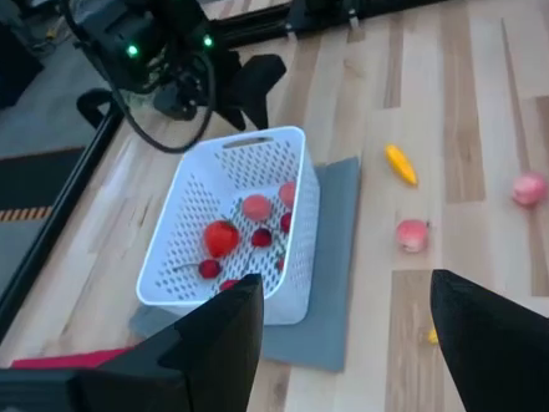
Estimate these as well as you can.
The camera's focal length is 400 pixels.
The axial distance from the jaws to the small dark red round fruit at x=260, y=238 is 30.9 cm.
Measured at the fingertips, my distance to the strawberry at x=222, y=234 is 35.0 cm.
The lateral move that lines the hand up with the small dark red round fruit at x=260, y=238 is 6.2 cm to the left.
